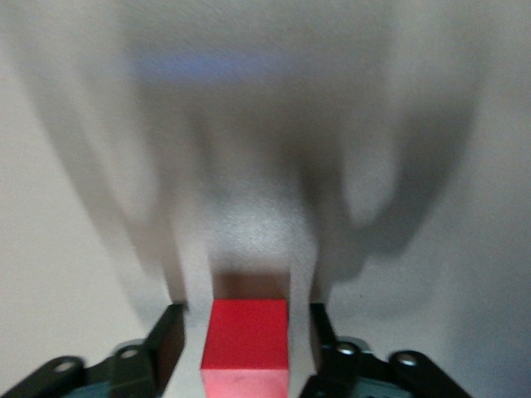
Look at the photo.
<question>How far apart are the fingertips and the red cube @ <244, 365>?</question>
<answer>Approximately 4.1cm</answer>
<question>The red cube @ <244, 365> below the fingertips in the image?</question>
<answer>Yes</answer>
